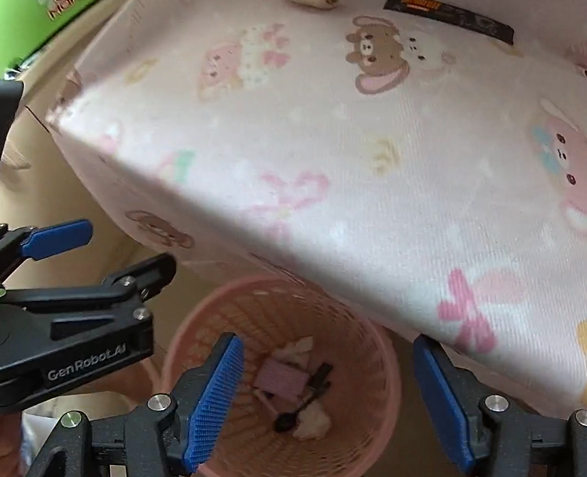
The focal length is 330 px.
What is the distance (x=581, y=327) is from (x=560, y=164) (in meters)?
0.078

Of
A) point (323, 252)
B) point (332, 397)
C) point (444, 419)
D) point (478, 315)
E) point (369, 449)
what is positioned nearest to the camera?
point (444, 419)

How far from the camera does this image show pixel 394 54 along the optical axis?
0.534ft

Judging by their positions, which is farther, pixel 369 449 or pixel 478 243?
pixel 369 449

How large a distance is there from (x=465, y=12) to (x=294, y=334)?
1.508 feet

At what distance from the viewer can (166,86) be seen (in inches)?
7.41

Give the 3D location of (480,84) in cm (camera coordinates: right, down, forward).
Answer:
(10.0, -8.7, 14.3)

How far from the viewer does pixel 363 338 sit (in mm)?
346

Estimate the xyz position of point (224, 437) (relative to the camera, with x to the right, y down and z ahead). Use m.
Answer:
(-0.089, 0.236, 0.335)

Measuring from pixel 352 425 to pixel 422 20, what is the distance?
18.90 inches

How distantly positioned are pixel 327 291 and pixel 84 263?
59.8 cm

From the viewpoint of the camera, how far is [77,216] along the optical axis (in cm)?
48.7

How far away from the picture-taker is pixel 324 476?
26.4 cm

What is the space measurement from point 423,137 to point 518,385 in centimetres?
10.8

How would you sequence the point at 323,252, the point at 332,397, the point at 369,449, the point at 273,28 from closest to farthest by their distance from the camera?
1. the point at 323,252
2. the point at 273,28
3. the point at 369,449
4. the point at 332,397

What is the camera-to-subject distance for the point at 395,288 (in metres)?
0.103

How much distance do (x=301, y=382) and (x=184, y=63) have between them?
439 millimetres

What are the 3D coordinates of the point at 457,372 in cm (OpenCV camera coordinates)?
(4.7, 3.9, 8.0)

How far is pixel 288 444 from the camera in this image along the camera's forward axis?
417 millimetres

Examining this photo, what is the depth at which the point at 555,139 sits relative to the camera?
119 mm

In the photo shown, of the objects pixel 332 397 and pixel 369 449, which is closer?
pixel 369 449

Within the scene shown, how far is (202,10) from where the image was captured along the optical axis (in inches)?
9.08

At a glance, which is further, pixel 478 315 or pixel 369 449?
pixel 369 449
